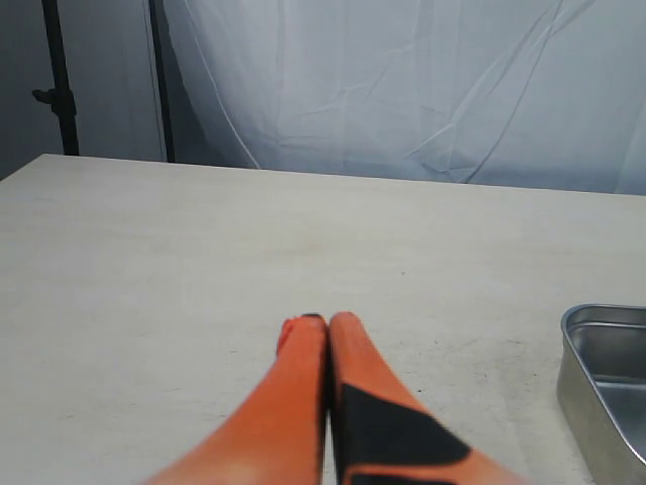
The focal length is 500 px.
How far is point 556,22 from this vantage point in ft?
2.051

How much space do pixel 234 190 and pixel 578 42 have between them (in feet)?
1.549

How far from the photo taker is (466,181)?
72.6 centimetres

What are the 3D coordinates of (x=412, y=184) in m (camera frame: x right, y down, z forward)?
(0.121, -0.047, 0.661)

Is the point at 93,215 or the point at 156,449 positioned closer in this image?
the point at 156,449

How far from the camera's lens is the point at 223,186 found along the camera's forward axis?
625 millimetres

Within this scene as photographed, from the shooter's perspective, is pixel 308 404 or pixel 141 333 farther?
pixel 141 333

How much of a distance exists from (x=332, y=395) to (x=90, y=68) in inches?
40.23

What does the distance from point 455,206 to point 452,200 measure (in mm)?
16

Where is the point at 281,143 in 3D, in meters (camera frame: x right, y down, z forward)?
(-0.059, -0.110, 0.719)

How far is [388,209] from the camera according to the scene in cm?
59.3

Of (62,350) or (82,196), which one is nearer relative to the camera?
(62,350)

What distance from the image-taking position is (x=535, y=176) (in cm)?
72.0

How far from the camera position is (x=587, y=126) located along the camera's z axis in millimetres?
683

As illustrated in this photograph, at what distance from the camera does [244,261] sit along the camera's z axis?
48.0 cm

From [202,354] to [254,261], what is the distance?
0.127 metres

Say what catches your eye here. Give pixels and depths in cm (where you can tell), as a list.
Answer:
- box (606,384)
- white curtain (403,81): 66.2 cm

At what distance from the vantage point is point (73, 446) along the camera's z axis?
30.0 centimetres
